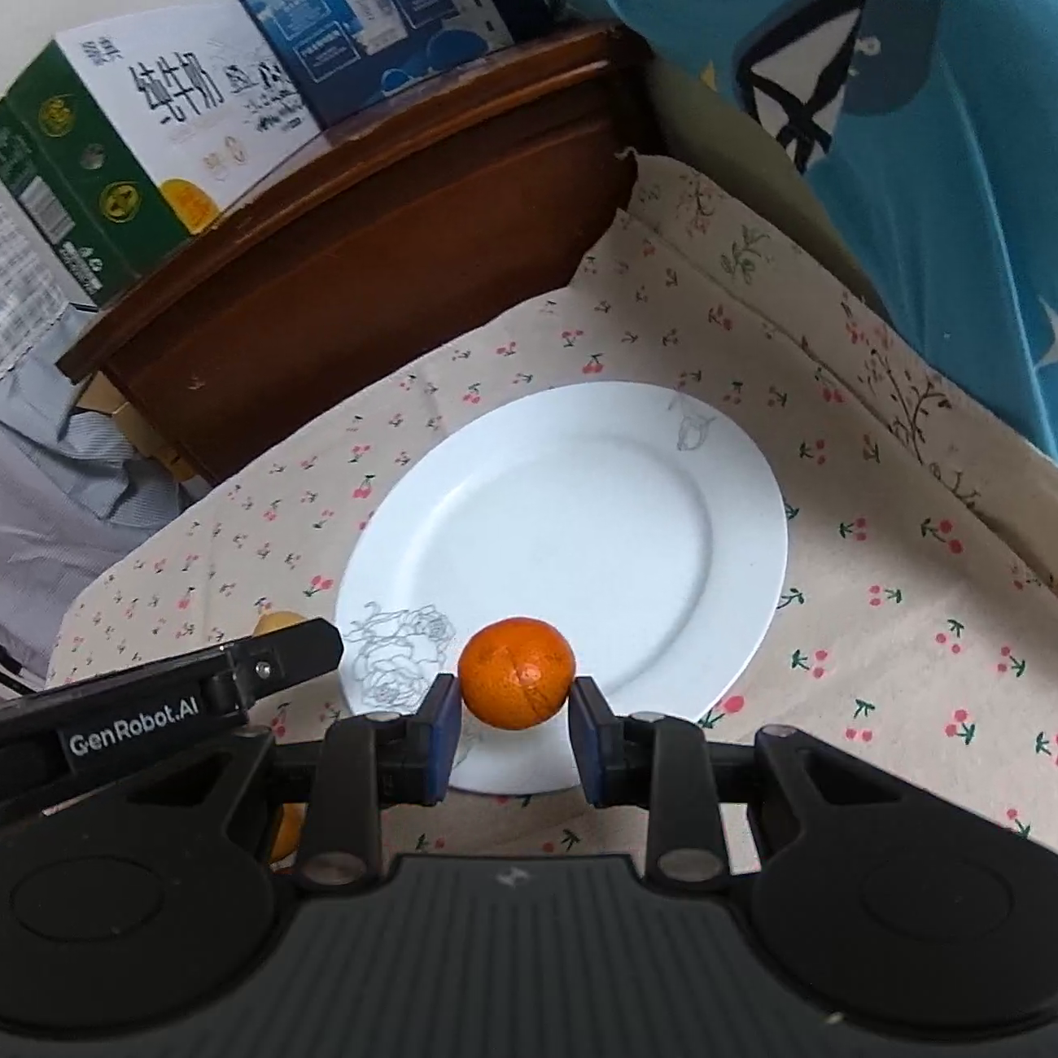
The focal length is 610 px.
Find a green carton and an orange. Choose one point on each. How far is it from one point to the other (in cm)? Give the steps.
Green carton: pixel (105, 163), depth ≈ 27.2 cm
Orange: pixel (517, 673), depth ≈ 14.2 cm
Gap across the image ≈ 39.0 cm
Depth gap = 27.2 − 14.2 = 13.0 cm
Distance = √(gap across the image² + depth gap²) = √(39.0² + 13.0²) = 41.1 cm
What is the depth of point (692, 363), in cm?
29.9
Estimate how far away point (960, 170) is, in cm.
9.3
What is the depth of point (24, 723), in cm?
7.7
